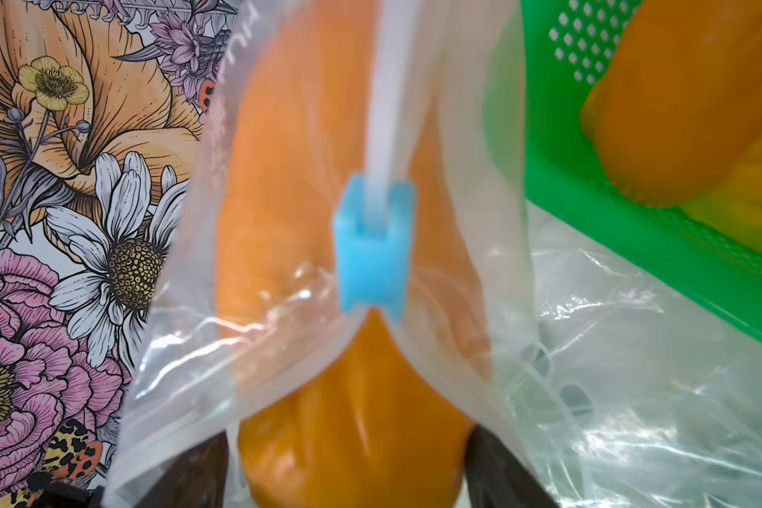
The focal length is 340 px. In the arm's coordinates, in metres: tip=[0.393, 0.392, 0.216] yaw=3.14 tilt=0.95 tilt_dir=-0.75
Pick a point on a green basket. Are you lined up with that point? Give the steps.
Green basket: pixel (605, 215)
Going straight down, the gripper lands at: (346, 432)
Offset right in the image: about 0.047 m
Offset up in the image: about 0.065 m
Image right, in the arm's axes = (cos(yaw), sin(yaw)) = (cos(3.14), sin(3.14)) = (-1.000, 0.002)
Image up, in the arm's axes = (-sin(yaw), cos(yaw)) = (-0.002, -1.000)
Move = offset right * image right + offset up * image up = 0.047 * (-1.000, 0.002) + 0.065 * (-0.002, -1.000) = (-0.047, -0.065) m
Target = tip + move = (0.393, 0.392) + (-0.047, -0.065) = (0.346, 0.327) m
Distance to move = sqrt((-0.047)^2 + (-0.065)^2) = 0.080 m
Lined up (within 0.02 m)? 0.080 >= 0.02, so no
